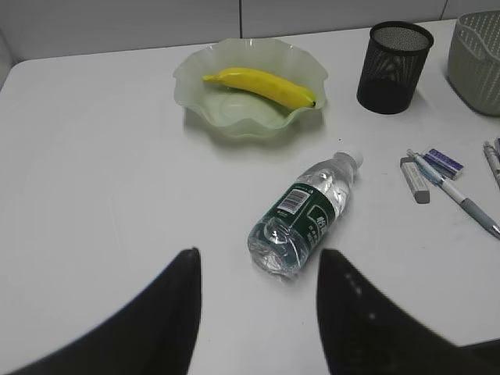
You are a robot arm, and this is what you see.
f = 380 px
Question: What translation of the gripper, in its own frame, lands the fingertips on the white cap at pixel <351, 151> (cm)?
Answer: right by 11.7, then down by 6.7, then forward by 34.1

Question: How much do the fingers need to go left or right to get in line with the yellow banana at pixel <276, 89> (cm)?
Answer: right by 3.1

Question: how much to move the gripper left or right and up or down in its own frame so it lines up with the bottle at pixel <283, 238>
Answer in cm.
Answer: right by 2.7, then down by 10.7

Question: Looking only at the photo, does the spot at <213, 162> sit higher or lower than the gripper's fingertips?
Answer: higher

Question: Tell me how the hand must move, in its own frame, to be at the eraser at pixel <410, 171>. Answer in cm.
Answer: right by 18.9, then down by 9.1, then forward by 34.0

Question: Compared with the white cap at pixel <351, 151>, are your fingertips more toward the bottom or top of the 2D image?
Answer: bottom

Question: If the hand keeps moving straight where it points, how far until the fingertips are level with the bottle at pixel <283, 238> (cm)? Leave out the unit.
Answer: 20.7

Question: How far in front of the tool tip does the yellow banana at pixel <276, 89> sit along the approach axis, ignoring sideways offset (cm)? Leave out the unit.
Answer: 43.8

